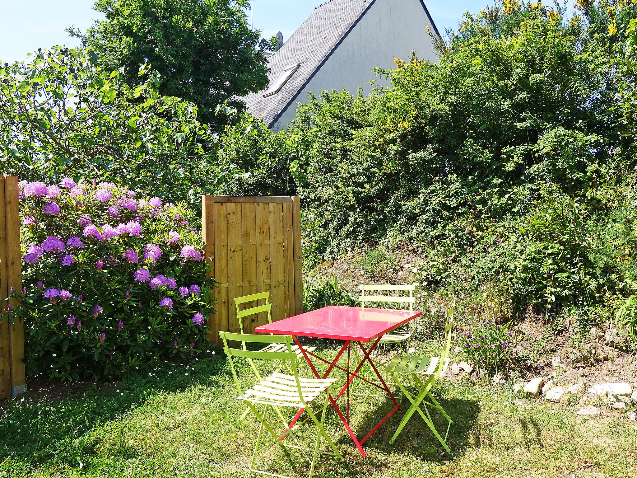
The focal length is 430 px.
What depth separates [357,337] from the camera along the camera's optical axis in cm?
310

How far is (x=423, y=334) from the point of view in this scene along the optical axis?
18.7 feet

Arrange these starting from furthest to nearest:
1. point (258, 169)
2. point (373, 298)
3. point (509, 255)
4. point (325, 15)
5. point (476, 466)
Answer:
1. point (325, 15)
2. point (258, 169)
3. point (509, 255)
4. point (373, 298)
5. point (476, 466)

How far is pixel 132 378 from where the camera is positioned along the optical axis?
173 inches

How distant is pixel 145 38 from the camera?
521 inches

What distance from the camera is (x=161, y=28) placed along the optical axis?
517 inches

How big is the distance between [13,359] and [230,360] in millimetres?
2360

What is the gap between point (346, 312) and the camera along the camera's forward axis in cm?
425

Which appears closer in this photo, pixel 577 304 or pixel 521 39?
pixel 577 304

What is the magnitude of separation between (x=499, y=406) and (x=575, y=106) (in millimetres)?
4887

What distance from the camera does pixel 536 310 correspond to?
539 centimetres

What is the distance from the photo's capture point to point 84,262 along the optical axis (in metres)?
4.32

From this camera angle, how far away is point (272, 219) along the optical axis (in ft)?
20.8

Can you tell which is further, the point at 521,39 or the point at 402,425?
the point at 521,39

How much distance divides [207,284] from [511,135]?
513 centimetres

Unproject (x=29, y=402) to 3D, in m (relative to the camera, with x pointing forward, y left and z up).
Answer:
(3.83, 2.60, -1.47)

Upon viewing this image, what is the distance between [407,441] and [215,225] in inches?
140

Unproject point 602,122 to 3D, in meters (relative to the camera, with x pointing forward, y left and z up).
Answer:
(6.18, -4.12, 1.69)

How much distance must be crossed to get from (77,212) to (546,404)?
5067mm

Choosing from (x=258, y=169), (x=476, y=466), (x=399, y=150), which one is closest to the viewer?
(x=476, y=466)

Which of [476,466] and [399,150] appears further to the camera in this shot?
[399,150]

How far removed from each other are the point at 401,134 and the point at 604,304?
4446 mm

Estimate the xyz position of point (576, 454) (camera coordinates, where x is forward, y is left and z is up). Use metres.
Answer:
(3.04, -1.84, -1.54)
